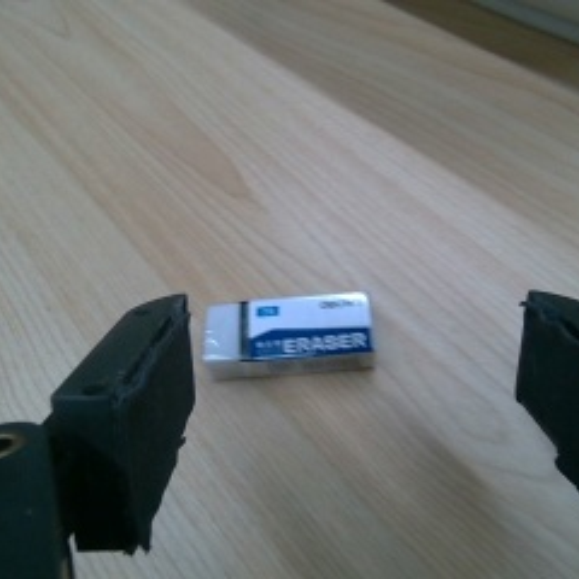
Question: Determine the physical width of the white eraser.
Answer: 1.9 centimetres.

Question: Looking at this picture, how long is the white eraser?
A: 4.2 centimetres B: 6.9 centimetres
Answer: A: 4.2 centimetres

